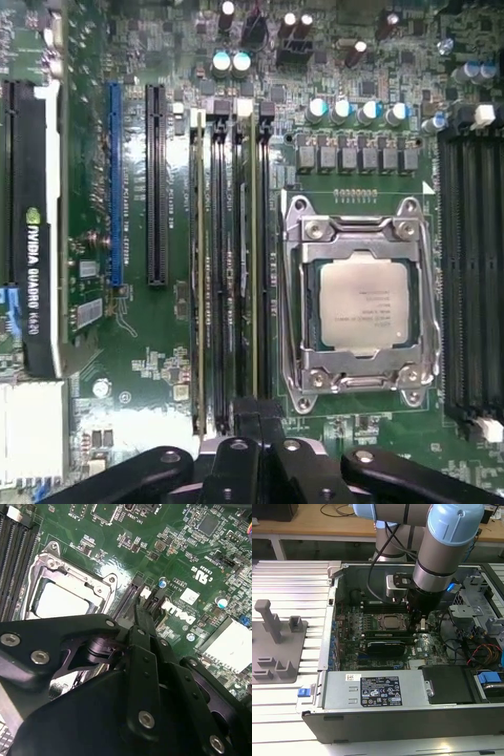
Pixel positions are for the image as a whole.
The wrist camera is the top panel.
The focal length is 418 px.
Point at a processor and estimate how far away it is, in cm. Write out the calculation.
Location: (360, 305)
Edges: (363, 252), (363, 356)
Apparent size = 356 − 252 = 104 px
Physical size ≈ 4.9 cm
Distance = focal length × physical size ÷ apparent size = 418 × 4.9 ÷ 104 = 19.7 cm
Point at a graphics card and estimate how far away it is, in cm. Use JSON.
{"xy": [39, 284], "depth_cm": 11.9}
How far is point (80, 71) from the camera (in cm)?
13.3
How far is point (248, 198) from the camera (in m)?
0.194
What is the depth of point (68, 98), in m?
0.122
